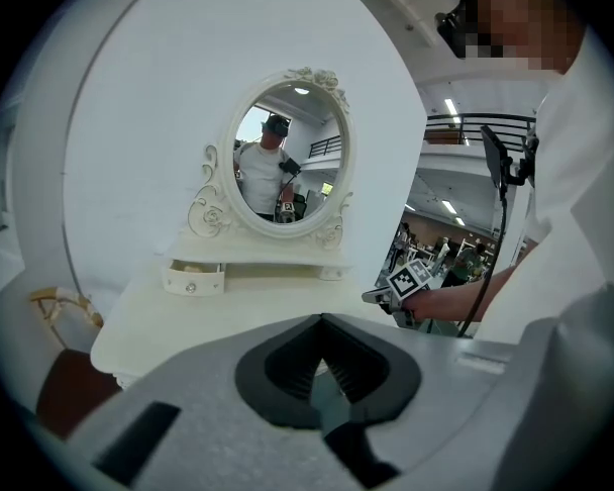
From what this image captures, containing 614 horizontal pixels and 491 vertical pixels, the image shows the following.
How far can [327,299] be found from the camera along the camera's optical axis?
0.579m

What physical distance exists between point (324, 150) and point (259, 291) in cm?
66.9

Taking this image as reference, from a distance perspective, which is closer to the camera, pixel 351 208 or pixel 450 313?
pixel 450 313

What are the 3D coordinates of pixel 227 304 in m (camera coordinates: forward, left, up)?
(0.405, 0.232, -0.172)

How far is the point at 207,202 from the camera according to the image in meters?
0.469

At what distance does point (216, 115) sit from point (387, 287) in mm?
746

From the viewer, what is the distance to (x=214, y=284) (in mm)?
411

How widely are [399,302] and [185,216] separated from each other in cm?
69.9

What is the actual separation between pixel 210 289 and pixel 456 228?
6.343 m

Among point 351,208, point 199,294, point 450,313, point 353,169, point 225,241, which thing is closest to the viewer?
point 450,313

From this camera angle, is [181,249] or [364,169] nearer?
[181,249]

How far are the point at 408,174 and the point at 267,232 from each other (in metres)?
1.101

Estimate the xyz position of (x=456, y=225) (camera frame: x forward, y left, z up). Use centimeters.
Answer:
(378.9, -502.5, 65.4)

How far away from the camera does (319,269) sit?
0.694 metres

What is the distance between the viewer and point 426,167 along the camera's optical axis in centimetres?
233.5

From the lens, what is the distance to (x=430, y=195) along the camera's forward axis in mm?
3591

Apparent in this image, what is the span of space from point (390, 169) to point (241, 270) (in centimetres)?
101.1

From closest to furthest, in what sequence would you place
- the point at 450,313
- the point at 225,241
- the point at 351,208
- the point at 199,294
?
1. the point at 450,313
2. the point at 199,294
3. the point at 225,241
4. the point at 351,208

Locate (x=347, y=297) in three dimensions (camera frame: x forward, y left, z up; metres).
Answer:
(0.630, -0.177, -0.228)

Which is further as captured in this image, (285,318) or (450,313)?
(285,318)

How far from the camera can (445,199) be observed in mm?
3390

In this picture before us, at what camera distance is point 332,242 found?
789mm

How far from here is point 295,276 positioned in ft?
2.233
